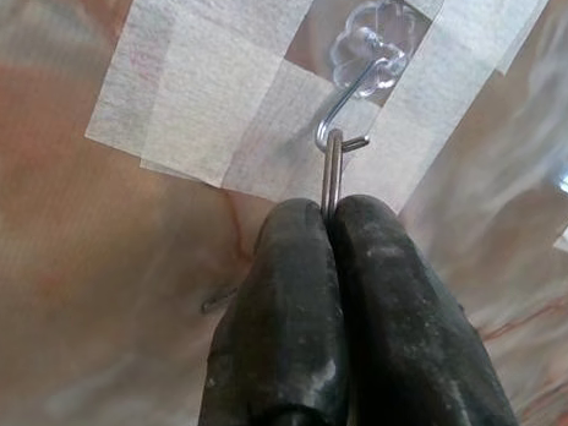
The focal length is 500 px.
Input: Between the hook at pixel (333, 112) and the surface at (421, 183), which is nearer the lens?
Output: the hook at pixel (333, 112)
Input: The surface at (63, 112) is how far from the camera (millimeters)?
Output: roughly 93mm
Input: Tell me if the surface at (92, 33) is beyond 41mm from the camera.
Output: yes
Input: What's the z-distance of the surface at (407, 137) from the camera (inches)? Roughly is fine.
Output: roughly 6in
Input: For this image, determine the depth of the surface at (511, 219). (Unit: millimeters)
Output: roughly 204mm
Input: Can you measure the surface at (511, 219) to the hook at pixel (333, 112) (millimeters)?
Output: roughly 117mm
